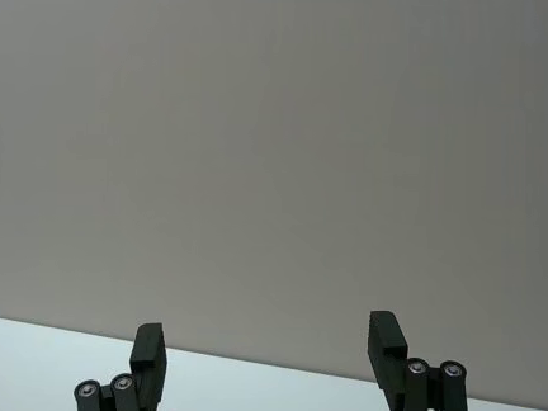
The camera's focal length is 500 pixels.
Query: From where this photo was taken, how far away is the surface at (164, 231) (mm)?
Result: 521 millimetres
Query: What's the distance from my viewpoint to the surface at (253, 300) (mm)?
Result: 515 millimetres
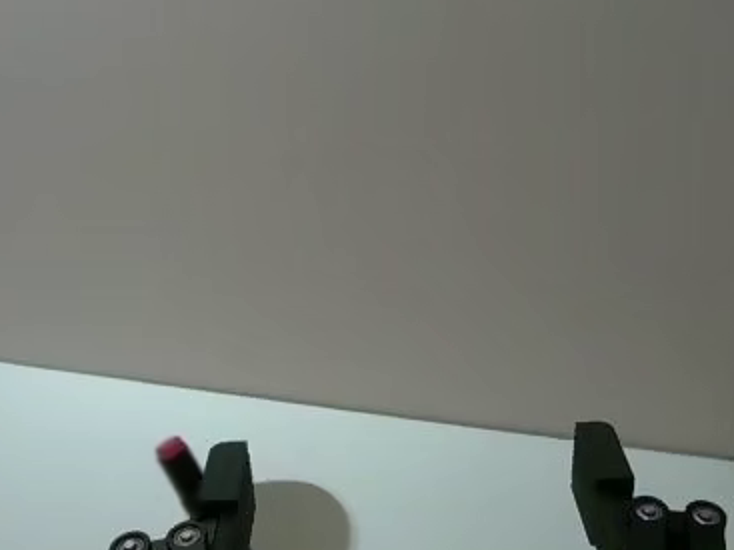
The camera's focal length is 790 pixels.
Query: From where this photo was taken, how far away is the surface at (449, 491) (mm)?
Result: 573 millimetres
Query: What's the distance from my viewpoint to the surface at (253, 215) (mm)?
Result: 636 millimetres
